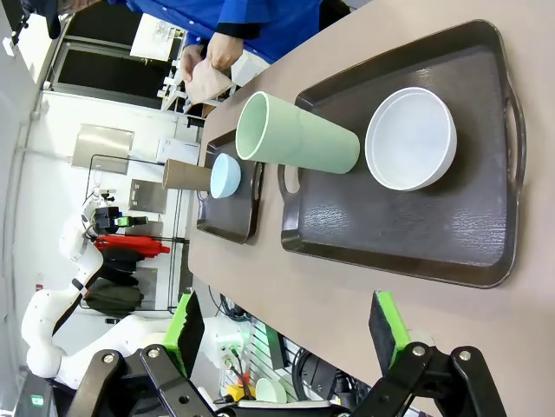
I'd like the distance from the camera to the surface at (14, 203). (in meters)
3.23 meters
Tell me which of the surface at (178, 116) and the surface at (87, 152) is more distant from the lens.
the surface at (178, 116)
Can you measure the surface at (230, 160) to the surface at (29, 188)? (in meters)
4.28 meters
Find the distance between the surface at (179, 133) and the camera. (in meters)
4.35 meters
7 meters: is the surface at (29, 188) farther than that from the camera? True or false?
false
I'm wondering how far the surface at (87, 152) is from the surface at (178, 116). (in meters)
1.43 meters
